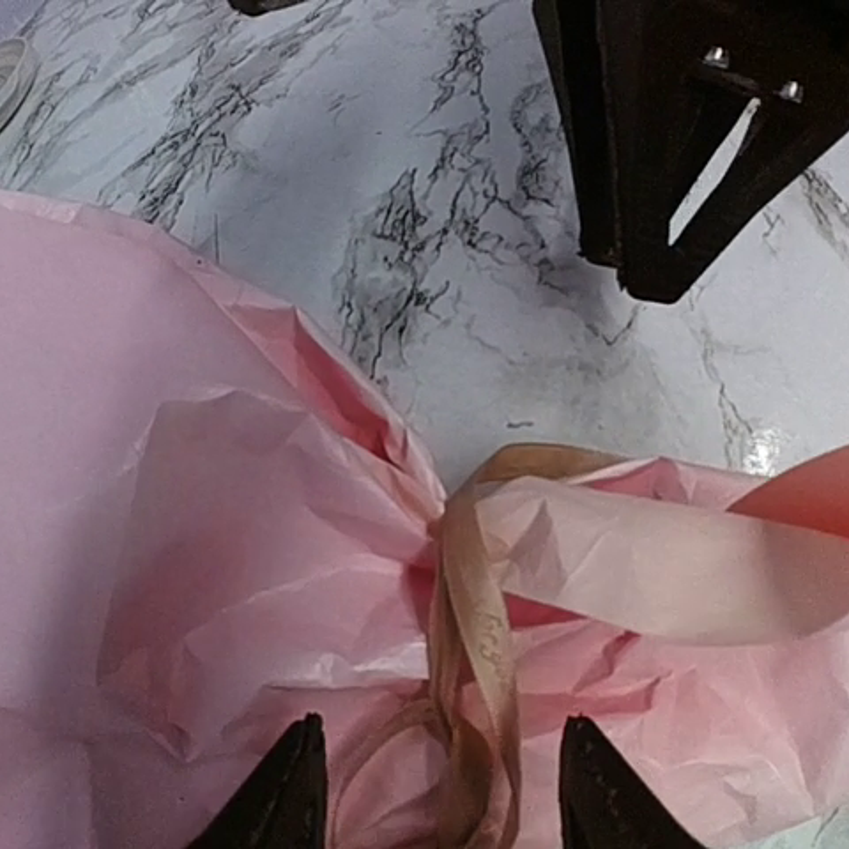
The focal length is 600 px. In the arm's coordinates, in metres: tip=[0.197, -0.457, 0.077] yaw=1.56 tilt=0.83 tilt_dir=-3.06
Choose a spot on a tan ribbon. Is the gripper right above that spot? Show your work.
Tan ribbon: pixel (469, 627)
Spot straight below the gripper: (454, 733)
Gap right in the picture ≈ 0.004 m
Gap up in the picture ≈ 0.023 m
Picture right, in the arm's axes = (cos(yaw), sin(yaw)) = (cos(1.56), sin(1.56)) = (0.011, 1.000)
Picture up, in the arm's axes = (-sin(yaw), cos(yaw)) = (-1.000, 0.011)
Move = gap right * picture right + gap up * picture up = 0.004 * (0.011, 1.000) + 0.023 * (-1.000, 0.011) = (-0.023, 0.004) m
Goal = tip + move = (0.197, -0.457) + (-0.023, 0.004) = (0.174, -0.453) m
Length of the move = sqrt((-0.023)^2 + 0.004^2) = 0.023 m
Lined up (within 0.02 m)? 0.023 >= 0.02, so no
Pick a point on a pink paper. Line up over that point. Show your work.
Pink paper: pixel (147, 513)
Spot straight below the gripper: (454, 733)
Gap right in the picture ≈ -0.060 m
Gap up in the picture ≈ 0.042 m
Picture right, in the arm's axes = (cos(yaw), sin(yaw)) = (cos(1.56), sin(1.56)) = (0.011, 1.000)
Picture up, in the arm's axes = (-sin(yaw), cos(yaw)) = (-1.000, 0.011)
Move = gap right * picture right + gap up * picture up = -0.060 * (0.011, 1.000) + 0.042 * (-1.000, 0.011) = (-0.043, -0.060) m
Goal = tip + move = (0.197, -0.457) + (-0.043, -0.060) = (0.154, -0.517) m
Length of the move = sqrt((-0.043)^2 + (-0.060)^2) = 0.074 m
Lined up to begin with (within 0.02 m)? 0.074 >= 0.02, so no
